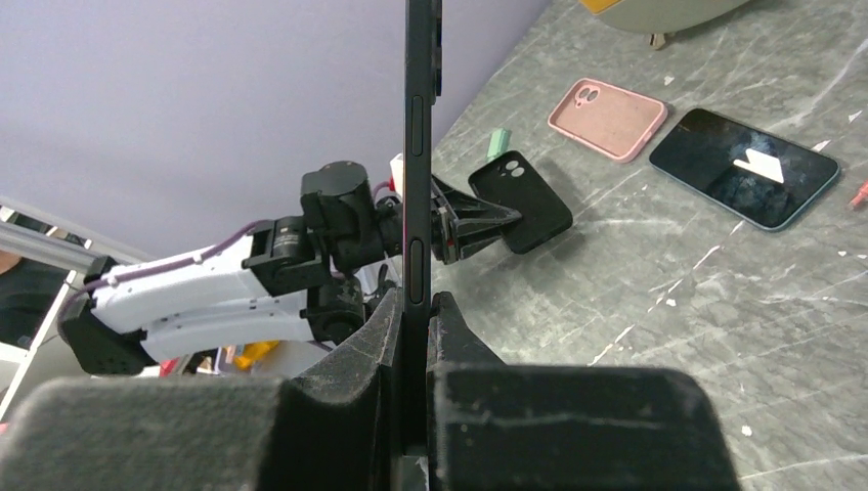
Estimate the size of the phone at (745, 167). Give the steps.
True size: about 14.5 cm
Opposite edges: (671, 130), (812, 201)
Apparent size = sqrt((812 - 671)^2 + (201 - 130)^2) = 158 px
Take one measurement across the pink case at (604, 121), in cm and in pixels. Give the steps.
True size: about 8.0 cm
Opposite edges: (591, 147), (622, 88)
Apparent size = sqrt((622 - 591)^2 + (147 - 88)^2) = 67 px
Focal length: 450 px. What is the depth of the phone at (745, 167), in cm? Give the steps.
Distance = focal length * true size / apparent size = 450 * 14.5 / 158 = 41.3 cm
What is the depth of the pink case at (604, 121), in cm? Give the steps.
Distance = focal length * true size / apparent size = 450 * 8.0 / 67 = 53.7 cm
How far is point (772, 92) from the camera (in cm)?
40.2
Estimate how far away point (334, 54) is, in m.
0.687
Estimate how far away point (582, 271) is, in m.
0.471
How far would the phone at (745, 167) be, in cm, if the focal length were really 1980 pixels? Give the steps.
Distance = focal length * true size / apparent size = 1980 * 14.5 / 158 = 181.7 cm
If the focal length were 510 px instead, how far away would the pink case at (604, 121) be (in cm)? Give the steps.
Distance = focal length * true size / apparent size = 510 * 8.0 / 67 = 60.9 cm
